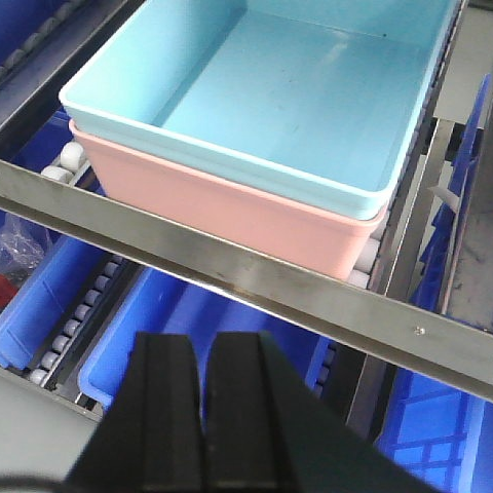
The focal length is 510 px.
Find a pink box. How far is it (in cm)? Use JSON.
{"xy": [314, 238], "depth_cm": 35.1}
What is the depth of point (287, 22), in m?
0.546
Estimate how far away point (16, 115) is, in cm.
50.2
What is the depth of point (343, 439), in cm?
7.5
